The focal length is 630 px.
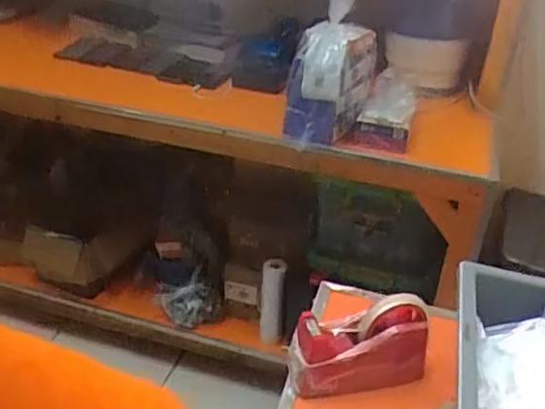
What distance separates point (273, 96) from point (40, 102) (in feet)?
1.91

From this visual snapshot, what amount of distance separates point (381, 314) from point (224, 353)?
4.063ft

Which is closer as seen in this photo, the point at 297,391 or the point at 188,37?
the point at 297,391

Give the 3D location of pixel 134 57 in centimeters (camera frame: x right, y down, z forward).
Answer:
(-39.6, -42.3, 182.3)

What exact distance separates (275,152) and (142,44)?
578 millimetres

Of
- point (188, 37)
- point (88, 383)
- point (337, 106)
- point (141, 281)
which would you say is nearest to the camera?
point (88, 383)

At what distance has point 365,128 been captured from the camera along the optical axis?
1370 millimetres

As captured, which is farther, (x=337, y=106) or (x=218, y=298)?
(x=218, y=298)

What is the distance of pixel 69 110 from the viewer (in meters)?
1.56

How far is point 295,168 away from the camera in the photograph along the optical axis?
1.49 meters

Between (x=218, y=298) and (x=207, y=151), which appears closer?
(x=207, y=151)

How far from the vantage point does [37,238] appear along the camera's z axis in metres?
1.83

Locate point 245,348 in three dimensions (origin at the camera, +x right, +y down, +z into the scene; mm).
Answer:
(-81, 434, 1902)

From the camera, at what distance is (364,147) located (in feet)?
4.62

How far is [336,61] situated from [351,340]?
80.2 centimetres

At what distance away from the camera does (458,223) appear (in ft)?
5.16

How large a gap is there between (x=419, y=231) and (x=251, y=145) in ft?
1.63

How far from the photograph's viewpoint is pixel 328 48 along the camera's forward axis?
1.36 metres

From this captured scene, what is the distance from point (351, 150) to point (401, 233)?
1.103 ft

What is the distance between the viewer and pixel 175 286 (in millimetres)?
1892

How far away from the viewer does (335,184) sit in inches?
59.66

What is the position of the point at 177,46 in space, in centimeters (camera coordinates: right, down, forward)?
(-26.6, -43.9, 176.4)

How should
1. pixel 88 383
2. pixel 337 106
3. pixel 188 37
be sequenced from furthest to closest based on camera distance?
pixel 188 37
pixel 337 106
pixel 88 383
